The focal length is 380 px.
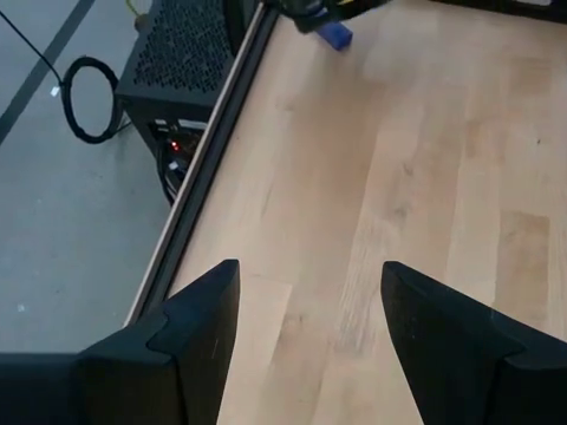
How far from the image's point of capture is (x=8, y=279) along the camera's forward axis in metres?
1.244

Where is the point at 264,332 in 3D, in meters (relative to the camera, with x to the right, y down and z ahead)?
(-0.018, 0.112, 0.355)

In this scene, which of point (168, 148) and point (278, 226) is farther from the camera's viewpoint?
point (168, 148)

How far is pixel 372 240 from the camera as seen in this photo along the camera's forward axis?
1.276 ft

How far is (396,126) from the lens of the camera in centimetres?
44.1

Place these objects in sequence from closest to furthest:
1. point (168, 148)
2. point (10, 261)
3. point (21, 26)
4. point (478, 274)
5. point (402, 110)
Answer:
1. point (478, 274)
2. point (402, 110)
3. point (168, 148)
4. point (10, 261)
5. point (21, 26)

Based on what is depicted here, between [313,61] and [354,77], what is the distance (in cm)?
5.5

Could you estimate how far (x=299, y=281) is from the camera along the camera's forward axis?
0.373 m

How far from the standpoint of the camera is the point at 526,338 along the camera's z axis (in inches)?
2.50

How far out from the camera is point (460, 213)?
399 mm

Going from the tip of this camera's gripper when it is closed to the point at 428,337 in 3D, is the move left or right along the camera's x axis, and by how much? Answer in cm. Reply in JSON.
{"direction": "right", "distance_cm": 2.2}

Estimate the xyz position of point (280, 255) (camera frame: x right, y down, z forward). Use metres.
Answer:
(-0.003, 0.043, 0.384)

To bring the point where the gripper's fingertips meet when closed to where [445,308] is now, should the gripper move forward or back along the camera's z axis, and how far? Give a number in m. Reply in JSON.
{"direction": "back", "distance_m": 0.035}

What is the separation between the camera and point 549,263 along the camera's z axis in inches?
14.86

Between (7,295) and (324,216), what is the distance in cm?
128.0

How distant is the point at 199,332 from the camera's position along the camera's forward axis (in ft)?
0.218

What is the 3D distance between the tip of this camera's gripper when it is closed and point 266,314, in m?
0.264

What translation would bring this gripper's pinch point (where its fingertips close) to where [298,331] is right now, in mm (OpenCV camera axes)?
(5, 90, 246)

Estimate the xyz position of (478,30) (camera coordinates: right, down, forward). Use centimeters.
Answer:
(25.3, -23.6, 49.6)

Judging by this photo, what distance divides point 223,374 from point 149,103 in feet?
2.757

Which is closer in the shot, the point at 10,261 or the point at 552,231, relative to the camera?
the point at 552,231

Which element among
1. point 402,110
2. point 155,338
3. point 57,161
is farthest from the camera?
point 57,161

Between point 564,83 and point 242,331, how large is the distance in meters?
0.473

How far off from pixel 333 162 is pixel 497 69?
0.245m

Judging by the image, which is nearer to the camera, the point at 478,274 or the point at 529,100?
the point at 478,274

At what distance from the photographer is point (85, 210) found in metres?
1.338

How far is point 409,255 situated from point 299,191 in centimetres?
13.0
